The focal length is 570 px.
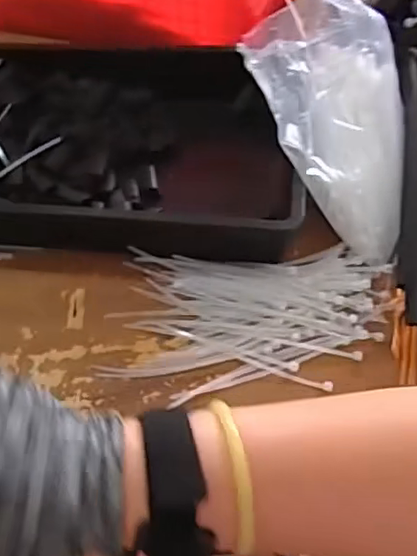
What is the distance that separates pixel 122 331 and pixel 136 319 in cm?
1.5

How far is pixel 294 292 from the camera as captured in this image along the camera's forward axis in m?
0.466

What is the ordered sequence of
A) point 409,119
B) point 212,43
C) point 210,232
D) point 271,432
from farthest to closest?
point 212,43
point 409,119
point 210,232
point 271,432

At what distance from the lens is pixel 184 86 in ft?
2.021

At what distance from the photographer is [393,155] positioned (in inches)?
19.93

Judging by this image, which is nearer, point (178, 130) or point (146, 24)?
point (178, 130)

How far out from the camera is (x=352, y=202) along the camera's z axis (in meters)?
0.485

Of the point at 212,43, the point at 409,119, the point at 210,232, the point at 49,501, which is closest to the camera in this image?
the point at 49,501

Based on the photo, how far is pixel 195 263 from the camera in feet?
1.612

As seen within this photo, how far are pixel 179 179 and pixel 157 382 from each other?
21.3cm

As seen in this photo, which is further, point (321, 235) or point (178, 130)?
point (178, 130)

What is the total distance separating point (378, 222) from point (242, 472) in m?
0.300

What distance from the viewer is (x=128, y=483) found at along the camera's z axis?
24.2cm

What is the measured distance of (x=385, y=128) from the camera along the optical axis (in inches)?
20.08

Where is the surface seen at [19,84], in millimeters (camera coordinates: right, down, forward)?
(-198, -202, 595)

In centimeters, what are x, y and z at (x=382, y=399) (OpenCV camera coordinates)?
(8.3, 5.8, 27.5)

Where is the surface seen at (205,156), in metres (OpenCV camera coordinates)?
(-0.003, -0.120, 0.567)

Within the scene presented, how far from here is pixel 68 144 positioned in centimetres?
56.3

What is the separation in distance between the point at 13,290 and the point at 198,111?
0.266 meters

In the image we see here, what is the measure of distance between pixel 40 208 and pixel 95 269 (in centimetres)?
7.4

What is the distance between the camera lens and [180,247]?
1.616ft

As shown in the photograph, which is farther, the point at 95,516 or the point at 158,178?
the point at 158,178

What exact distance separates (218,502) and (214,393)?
0.629 feet
